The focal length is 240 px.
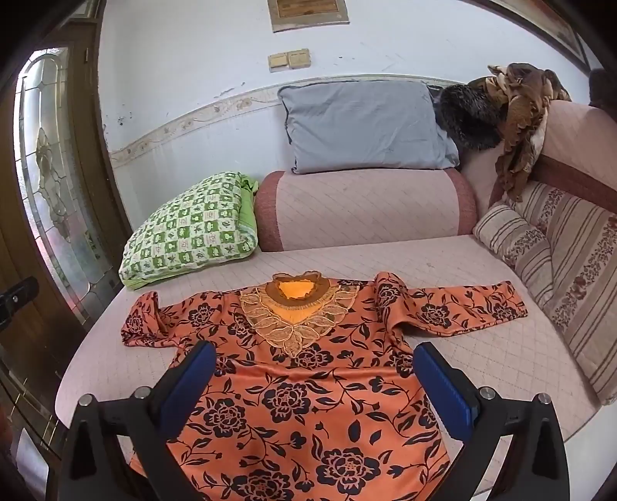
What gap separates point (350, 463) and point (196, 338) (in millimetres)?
390

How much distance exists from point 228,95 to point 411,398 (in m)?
1.204

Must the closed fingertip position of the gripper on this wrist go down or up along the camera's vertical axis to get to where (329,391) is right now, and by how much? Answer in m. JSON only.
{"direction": "down", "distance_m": 0.154}

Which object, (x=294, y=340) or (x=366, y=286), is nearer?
(x=294, y=340)

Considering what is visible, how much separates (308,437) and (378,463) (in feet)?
0.352

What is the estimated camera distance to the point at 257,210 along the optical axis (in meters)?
0.810

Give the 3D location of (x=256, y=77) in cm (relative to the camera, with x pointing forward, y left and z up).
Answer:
(74.5, 24.1, 82.8)

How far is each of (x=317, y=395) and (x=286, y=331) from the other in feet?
0.546

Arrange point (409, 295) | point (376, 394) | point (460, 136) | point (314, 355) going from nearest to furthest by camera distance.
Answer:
point (376, 394) → point (314, 355) → point (409, 295) → point (460, 136)

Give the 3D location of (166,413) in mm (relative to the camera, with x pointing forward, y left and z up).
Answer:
(61, 52, -50)

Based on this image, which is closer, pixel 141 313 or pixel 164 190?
pixel 141 313

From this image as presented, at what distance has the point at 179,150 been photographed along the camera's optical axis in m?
0.923

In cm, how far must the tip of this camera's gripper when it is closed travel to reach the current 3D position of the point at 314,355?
31.0

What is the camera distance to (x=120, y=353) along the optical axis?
43.6 cm

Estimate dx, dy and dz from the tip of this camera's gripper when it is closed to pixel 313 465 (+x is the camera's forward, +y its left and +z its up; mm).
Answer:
(112, 0, -226)

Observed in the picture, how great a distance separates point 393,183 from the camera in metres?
0.742

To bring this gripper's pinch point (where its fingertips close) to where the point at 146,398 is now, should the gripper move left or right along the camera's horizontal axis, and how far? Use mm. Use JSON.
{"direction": "left", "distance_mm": 61}

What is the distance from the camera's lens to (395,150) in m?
0.748

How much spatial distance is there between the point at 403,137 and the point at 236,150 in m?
0.706

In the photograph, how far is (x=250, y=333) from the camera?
1.553 feet

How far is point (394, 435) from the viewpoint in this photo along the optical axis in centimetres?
25.7

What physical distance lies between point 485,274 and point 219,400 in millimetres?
685

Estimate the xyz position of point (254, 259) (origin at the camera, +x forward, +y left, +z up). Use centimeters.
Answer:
(76.2, 18.9, 3.7)

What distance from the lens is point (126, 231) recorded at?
103.1cm

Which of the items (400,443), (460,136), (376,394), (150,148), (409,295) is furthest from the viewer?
(150,148)

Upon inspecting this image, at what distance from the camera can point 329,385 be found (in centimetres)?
34.4

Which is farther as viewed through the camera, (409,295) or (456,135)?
(456,135)
